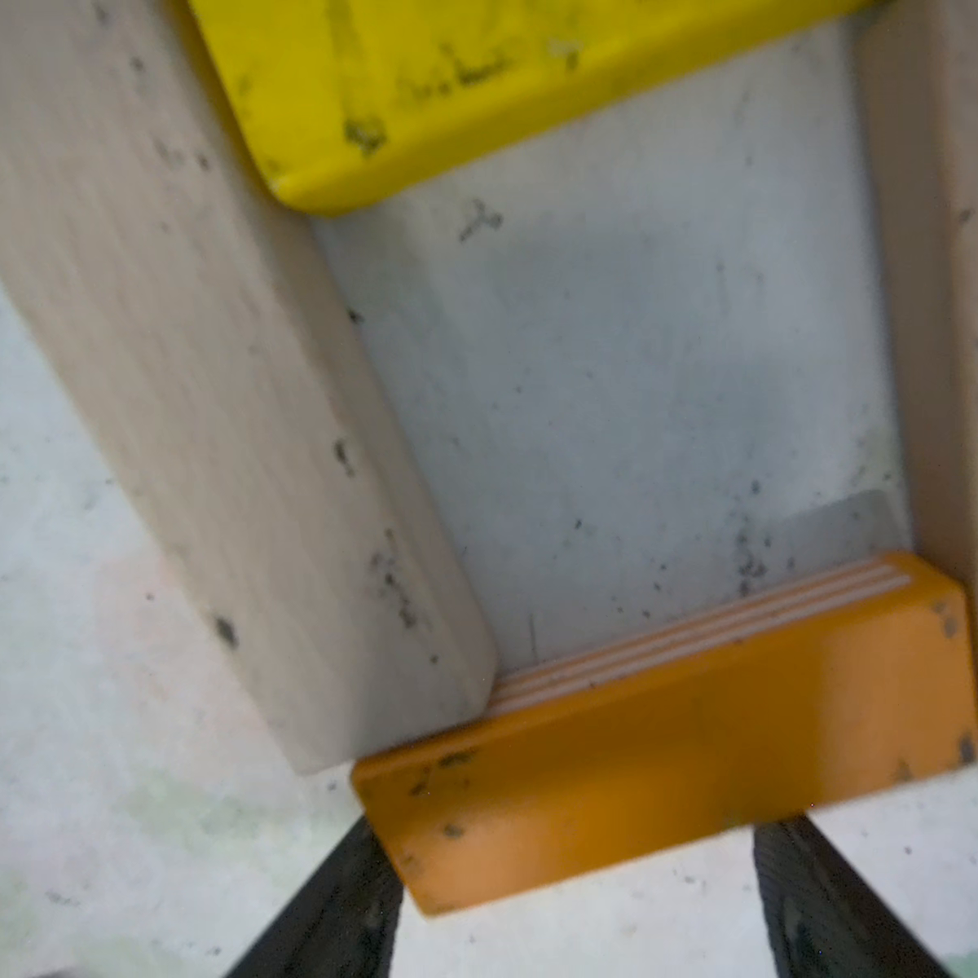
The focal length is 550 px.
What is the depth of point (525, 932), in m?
0.105
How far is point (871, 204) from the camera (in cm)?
6.9
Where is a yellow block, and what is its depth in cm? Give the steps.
Location: (795, 701)
Edge pixels: (370, 821), (969, 647)
Size in pixels = √((969 - 370)² + (821 - 647)²) = 624 px
Physical size ≈ 8.5 cm
Depth = focal length · physical size / size in pixels = 550 · 8.5 / 624 = 7.5 cm
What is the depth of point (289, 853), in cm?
9.9
